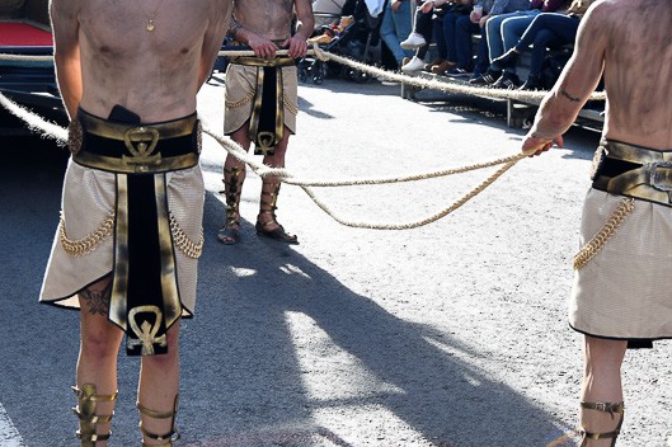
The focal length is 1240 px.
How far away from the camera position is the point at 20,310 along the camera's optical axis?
6.09m

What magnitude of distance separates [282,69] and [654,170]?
427 cm

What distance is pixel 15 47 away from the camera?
8446 mm

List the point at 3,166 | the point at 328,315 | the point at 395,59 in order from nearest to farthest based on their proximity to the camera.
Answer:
the point at 328,315
the point at 3,166
the point at 395,59

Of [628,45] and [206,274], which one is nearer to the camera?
[628,45]

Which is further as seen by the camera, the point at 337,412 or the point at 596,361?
the point at 337,412

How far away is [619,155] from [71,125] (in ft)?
5.51

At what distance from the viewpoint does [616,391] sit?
12.6 feet

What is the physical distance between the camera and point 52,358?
540 cm

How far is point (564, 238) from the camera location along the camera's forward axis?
7908 millimetres

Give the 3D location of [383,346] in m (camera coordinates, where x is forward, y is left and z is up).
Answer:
(5.75, -0.22, -0.56)

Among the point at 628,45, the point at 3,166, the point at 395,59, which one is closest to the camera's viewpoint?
the point at 628,45

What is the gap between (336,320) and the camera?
20.1 ft

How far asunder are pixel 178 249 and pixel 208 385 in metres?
1.46

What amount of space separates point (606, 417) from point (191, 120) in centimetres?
157

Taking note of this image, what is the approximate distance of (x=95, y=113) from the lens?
3.75 m

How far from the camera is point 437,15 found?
47.9 feet

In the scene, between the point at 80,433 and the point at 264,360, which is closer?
the point at 80,433

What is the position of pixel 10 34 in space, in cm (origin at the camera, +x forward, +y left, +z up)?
(1015, 261, 152)

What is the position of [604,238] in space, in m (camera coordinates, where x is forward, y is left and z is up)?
(3.76, -0.82, -0.05)

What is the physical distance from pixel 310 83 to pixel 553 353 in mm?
10559

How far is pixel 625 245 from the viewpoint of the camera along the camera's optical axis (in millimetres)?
3718

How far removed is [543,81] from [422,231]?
4823 millimetres
